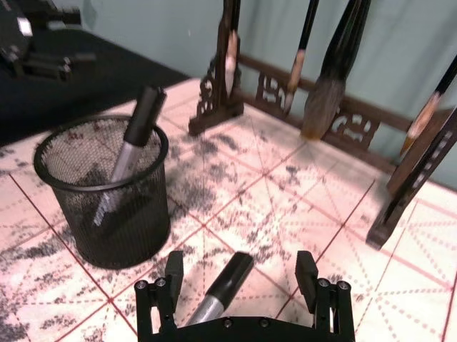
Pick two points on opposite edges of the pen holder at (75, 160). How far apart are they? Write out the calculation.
Physical size ≈ 12.4 cm
Edges: (83, 120), (154, 253)
Size in pixels = √((154 - 83)² + (253 - 120)²) = 151 px
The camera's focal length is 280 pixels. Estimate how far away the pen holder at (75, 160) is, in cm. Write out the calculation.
Depth = focal length × physical size / size in pixels = 280 × 12.4 / 151 = 23.0 cm
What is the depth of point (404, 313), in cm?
21.9
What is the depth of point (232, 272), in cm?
21.8
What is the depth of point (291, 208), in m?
0.292
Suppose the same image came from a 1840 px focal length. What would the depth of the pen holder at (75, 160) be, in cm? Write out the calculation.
Depth = focal length × physical size / size in pixels = 1840 × 12.4 / 151 = 151.1 cm
